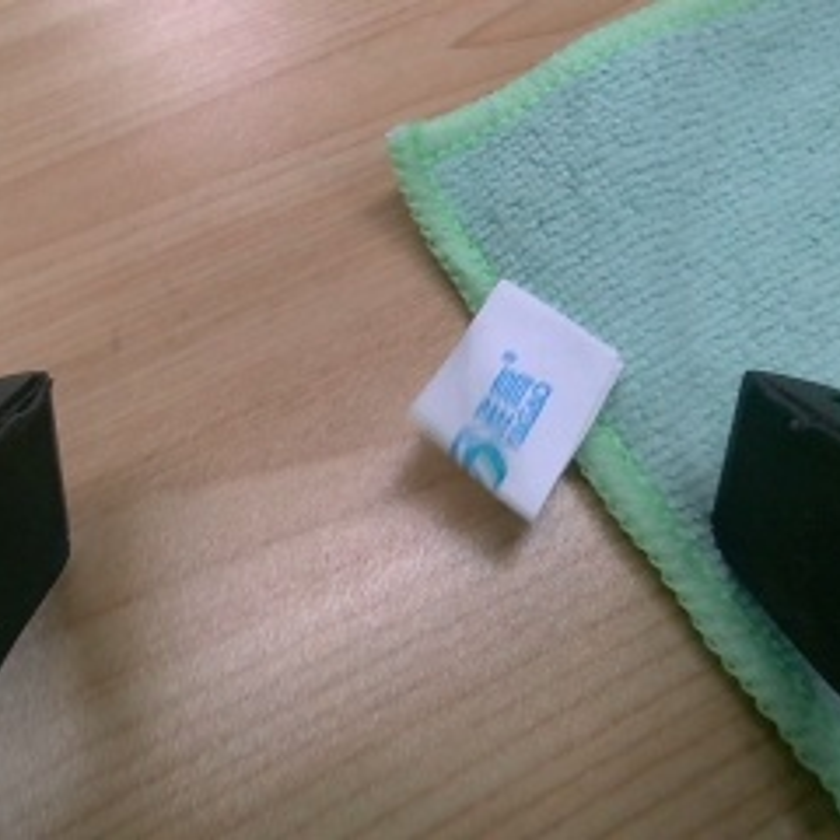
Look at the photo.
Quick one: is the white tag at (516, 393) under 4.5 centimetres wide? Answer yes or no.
Yes
